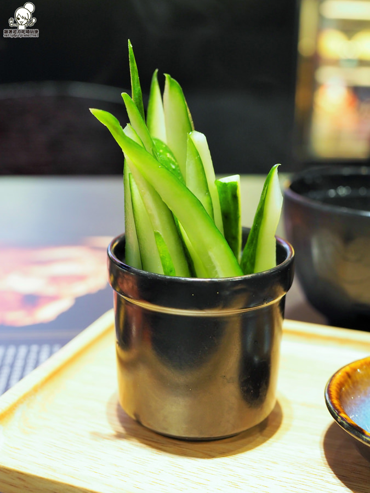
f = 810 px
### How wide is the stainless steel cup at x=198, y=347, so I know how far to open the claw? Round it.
0.07m

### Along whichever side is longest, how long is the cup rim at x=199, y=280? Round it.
0.07m

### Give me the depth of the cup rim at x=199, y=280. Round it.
0.31m

